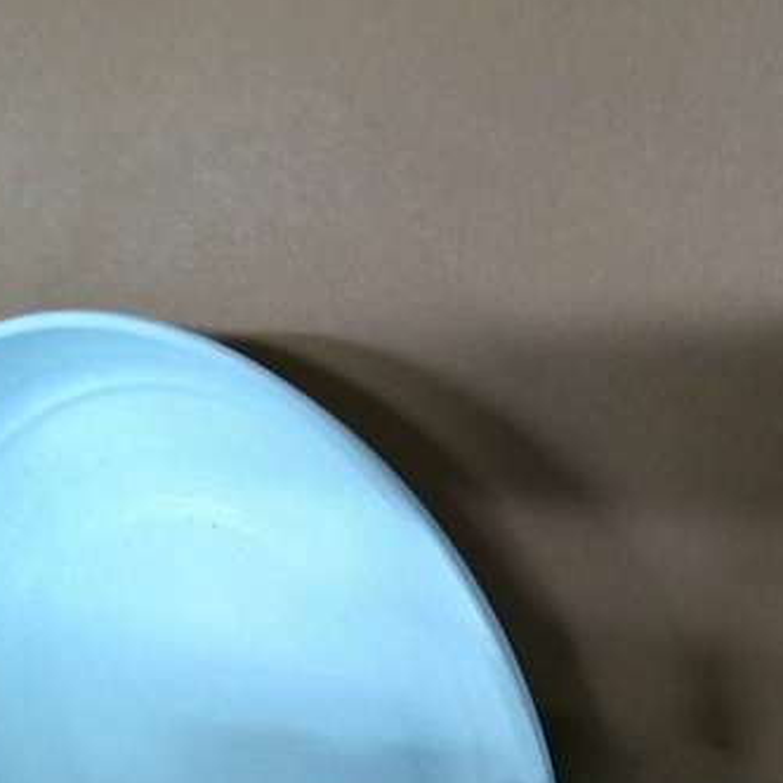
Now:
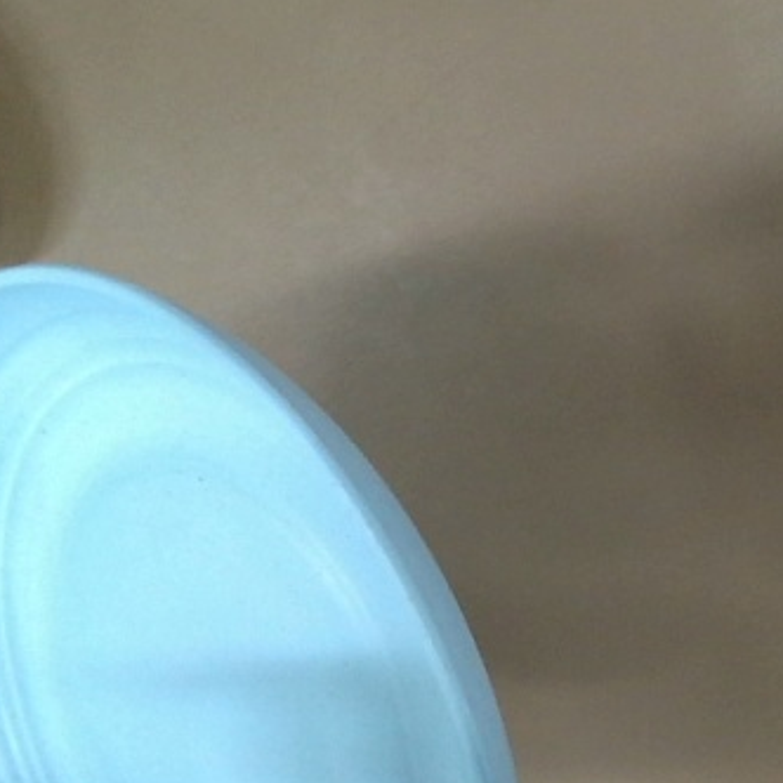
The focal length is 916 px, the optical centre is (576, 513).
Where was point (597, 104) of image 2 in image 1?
out of view
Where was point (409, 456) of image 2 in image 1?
out of view
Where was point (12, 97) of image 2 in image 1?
out of view
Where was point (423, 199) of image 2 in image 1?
out of view
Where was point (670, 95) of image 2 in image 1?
out of view
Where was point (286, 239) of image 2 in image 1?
out of view
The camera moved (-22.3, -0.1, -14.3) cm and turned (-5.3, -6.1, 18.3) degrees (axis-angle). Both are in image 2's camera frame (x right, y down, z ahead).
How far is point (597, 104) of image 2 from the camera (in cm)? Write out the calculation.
In image 1: out of view, so can't triangulate
Estimated depth: about 33.9 cm
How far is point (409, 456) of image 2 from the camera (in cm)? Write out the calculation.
In image 1: out of view, so can't triangulate
Estimated depth: about 43.2 cm
